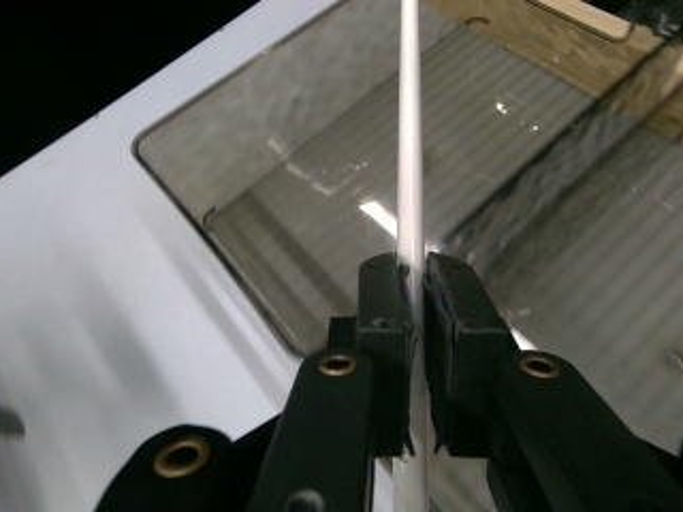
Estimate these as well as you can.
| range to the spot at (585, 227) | 0.249 m. |
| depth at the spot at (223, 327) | 0.272 m. |
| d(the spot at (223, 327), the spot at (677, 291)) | 0.243 m. |
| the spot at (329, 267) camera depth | 0.272 m. |
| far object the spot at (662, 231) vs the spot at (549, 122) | The spot at (549, 122). |
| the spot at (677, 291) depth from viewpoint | 0.224 m. |
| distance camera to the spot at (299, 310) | 0.264 m. |
